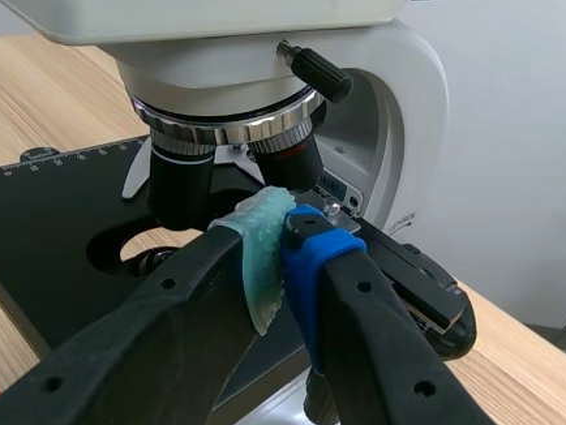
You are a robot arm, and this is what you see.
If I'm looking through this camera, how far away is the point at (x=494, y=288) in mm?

1363

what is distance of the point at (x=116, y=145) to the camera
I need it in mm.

241

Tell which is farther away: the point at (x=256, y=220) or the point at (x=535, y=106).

point at (x=535, y=106)

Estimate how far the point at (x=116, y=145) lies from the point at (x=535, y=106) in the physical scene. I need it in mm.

1081

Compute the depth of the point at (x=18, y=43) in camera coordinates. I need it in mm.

747

